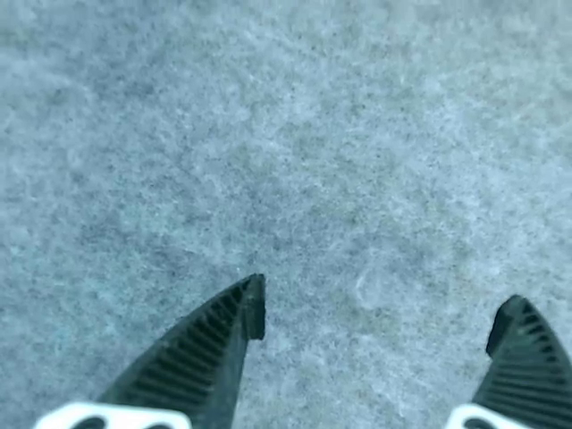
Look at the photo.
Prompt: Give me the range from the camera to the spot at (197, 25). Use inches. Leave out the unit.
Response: 6.0

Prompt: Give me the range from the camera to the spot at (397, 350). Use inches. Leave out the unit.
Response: 5.4

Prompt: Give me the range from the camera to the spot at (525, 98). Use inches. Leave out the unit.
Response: 6.2

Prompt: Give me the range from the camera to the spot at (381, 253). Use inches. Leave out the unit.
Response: 5.6

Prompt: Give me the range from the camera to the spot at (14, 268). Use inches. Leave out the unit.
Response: 5.3

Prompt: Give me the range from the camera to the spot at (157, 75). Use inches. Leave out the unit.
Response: 5.9

